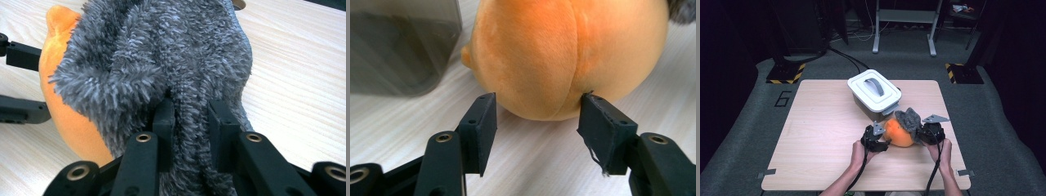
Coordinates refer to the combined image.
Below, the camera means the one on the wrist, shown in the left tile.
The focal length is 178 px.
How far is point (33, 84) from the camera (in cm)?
23.7
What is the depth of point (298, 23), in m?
0.316
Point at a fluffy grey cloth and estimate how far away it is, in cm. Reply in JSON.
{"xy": [163, 61], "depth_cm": 10.1}
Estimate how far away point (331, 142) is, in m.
0.201
